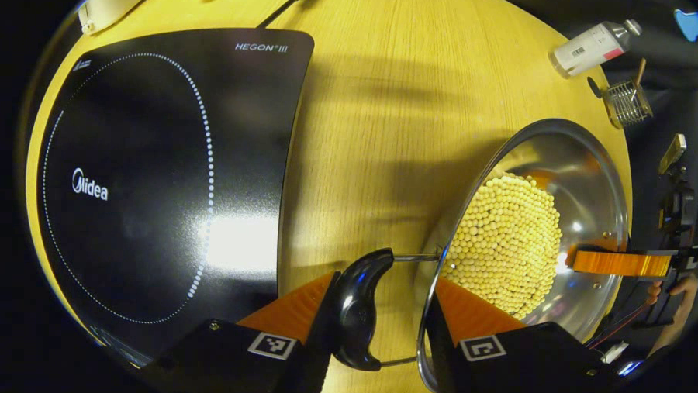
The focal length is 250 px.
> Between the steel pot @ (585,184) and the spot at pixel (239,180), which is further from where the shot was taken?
the steel pot @ (585,184)
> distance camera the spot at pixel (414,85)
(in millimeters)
roughly 185 millimeters
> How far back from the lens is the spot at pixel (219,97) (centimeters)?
roughly 11.5 centimeters
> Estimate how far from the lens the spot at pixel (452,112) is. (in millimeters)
roughly 190 millimeters
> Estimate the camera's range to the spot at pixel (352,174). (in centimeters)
roughly 17.3 centimeters
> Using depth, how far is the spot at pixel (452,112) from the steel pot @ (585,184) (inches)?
roughly 6.6 inches
